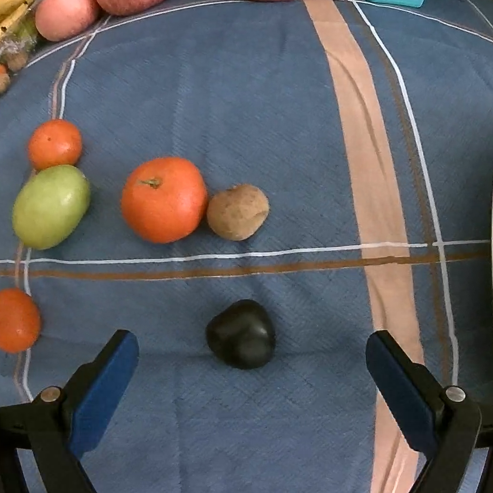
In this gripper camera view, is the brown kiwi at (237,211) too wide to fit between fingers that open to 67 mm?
no
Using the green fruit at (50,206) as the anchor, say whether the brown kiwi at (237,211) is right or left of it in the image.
right
